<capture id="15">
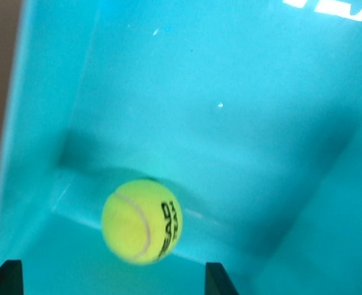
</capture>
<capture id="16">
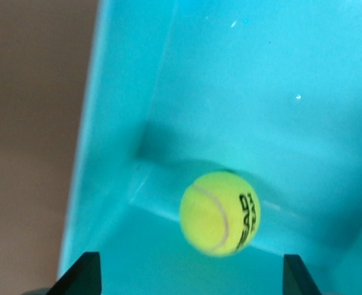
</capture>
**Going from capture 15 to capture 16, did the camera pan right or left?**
left

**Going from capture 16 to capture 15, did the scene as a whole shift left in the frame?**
yes

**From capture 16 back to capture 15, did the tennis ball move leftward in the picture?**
yes

